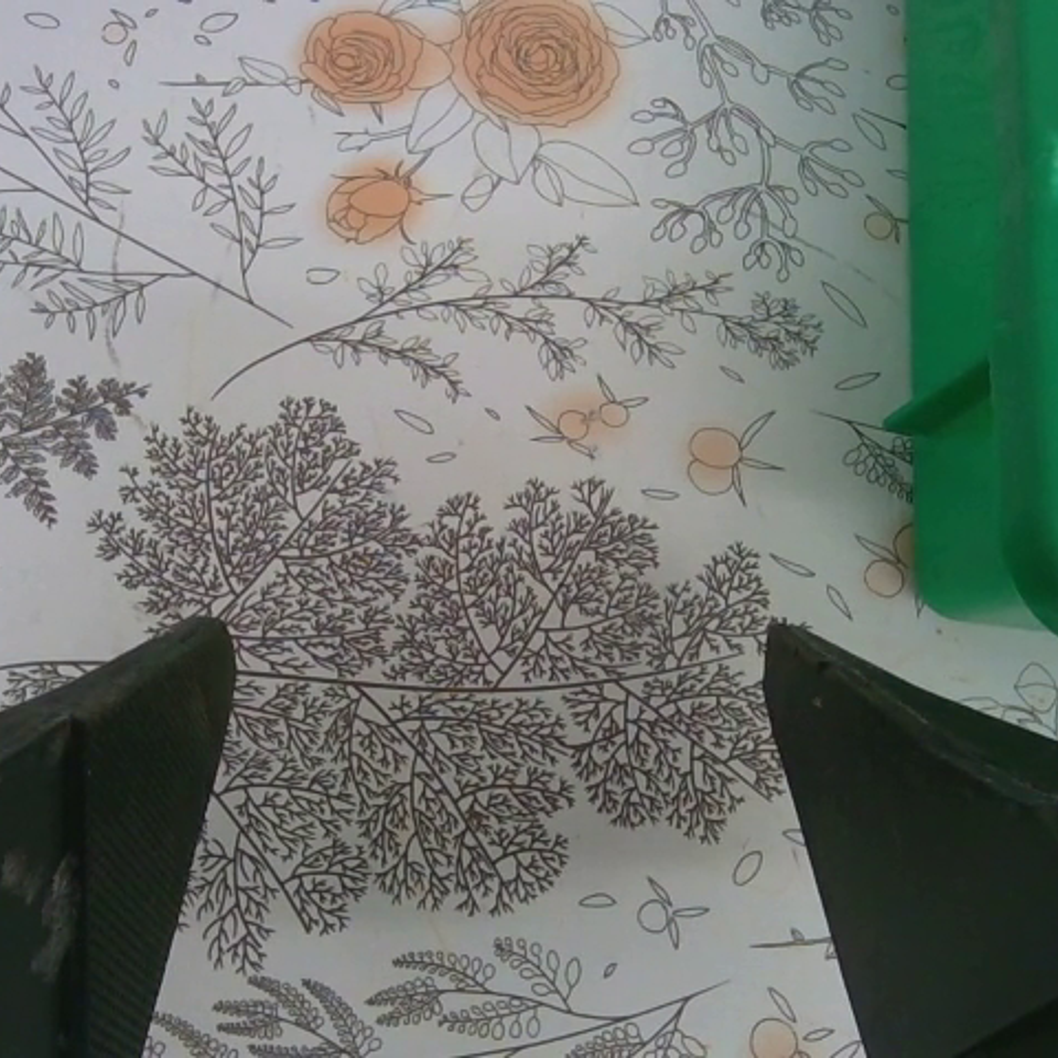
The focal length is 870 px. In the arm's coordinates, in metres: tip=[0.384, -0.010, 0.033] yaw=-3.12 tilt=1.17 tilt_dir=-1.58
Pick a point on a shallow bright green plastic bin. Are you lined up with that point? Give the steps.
Shallow bright green plastic bin: at (1052, 417)
Where the gripper would land, going straight down: (485, 658)
Gap right in the image ≈ 0.077 m
Gap up in the image ≈ 0.025 m
Image right, in the arm's axes = (cos(yaw), sin(yaw)) = (cos(-3.12), sin(-3.12)) = (-1.000, -0.022)
Image up, in the arm's axes = (-sin(yaw), cos(yaw)) = (0.022, -1.000)
Move = gap right × image right + gap up × image up = 0.077 × (-1.000, -0.022) + 0.025 × (0.022, -1.000) = (-0.076, -0.027) m
Goal = tip + move = (0.384, -0.010) + (-0.076, -0.027) = (0.308, -0.037) m
Distance to move = √((-0.076)² + (-0.027)²) = 0.081 m
Lined up (within 0.02 m)? 0.081 ≥ 0.02, so no
